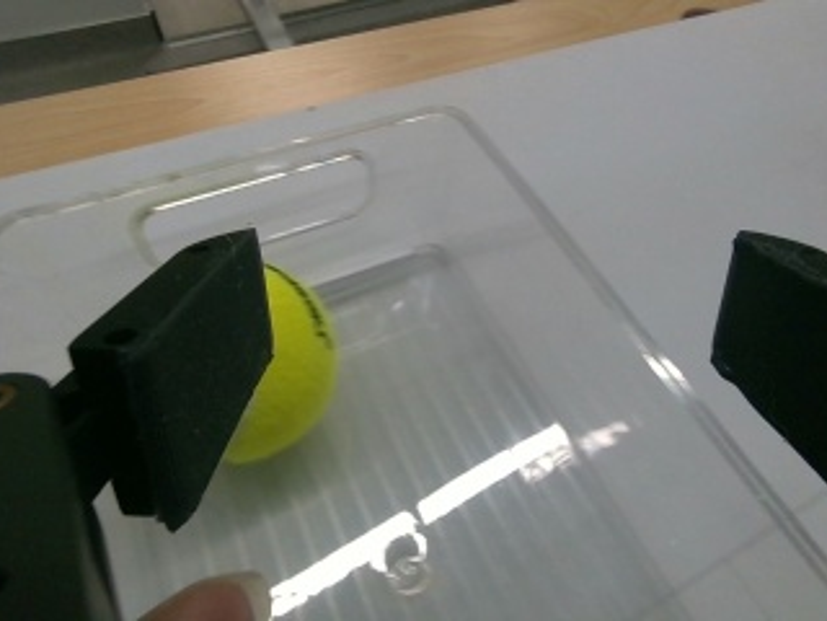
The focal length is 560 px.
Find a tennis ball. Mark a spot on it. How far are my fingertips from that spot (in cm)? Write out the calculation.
Where the fingertips would meet: pixel (482, 286), depth ≈ 10.8 cm
Tennis ball: pixel (290, 394), depth ≈ 16.9 cm
Forward = object depth − fingertip depth = 16.9 − 10.8 = 6.1 cm
Right of the fingertips ≈ -5.5 cm
Down from the fingertips ≈ 3.0 cm
Straight-line distance = √(forward² + right² + down²) = √(6.1² + (-5.5)² + 3.0²) = 8.7 cm
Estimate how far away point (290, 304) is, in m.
0.170
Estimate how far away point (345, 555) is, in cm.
18.2
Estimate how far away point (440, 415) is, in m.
0.214
